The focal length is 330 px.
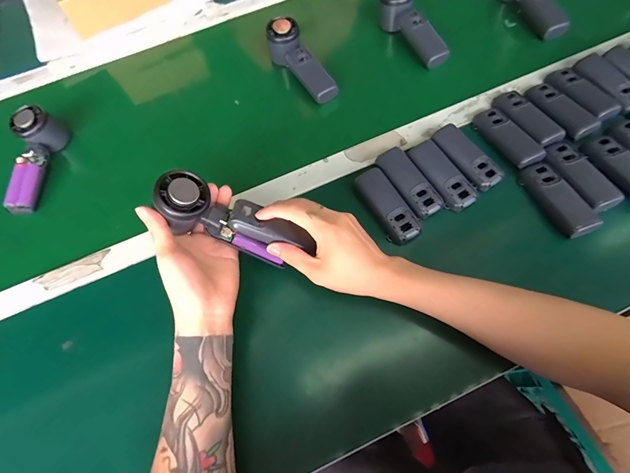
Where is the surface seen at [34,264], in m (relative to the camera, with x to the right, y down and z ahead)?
(-0.636, 0.064, 0.747)

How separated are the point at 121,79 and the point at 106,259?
0.498 meters

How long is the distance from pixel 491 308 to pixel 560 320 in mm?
55

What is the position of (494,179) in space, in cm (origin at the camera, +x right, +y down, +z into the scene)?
(23.4, -7.4, 43.0)

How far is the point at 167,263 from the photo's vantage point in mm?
321

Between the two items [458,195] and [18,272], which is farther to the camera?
[18,272]

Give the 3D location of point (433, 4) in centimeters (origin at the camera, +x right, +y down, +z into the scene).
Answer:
(30.3, -59.1, 83.9)

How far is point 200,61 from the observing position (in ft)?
2.627

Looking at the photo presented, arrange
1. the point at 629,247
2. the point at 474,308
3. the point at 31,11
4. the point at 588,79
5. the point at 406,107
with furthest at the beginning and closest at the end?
the point at 406,107 → the point at 629,247 → the point at 31,11 → the point at 588,79 → the point at 474,308

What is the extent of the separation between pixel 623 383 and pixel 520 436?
0.211 meters

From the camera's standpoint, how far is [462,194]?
42.1 cm

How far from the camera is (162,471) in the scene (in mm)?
278

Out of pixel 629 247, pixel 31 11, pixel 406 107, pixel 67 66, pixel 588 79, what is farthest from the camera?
pixel 406 107

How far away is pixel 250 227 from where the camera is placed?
359 millimetres

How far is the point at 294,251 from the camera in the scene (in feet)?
1.176

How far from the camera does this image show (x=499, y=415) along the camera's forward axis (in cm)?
45.7

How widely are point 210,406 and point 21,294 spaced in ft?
1.037

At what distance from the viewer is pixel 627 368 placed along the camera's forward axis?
0.901 ft

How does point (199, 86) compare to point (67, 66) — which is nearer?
point (67, 66)

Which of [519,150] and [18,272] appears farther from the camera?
[18,272]

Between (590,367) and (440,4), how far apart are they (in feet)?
2.904

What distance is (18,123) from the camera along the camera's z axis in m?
0.492

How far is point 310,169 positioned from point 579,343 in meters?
0.355
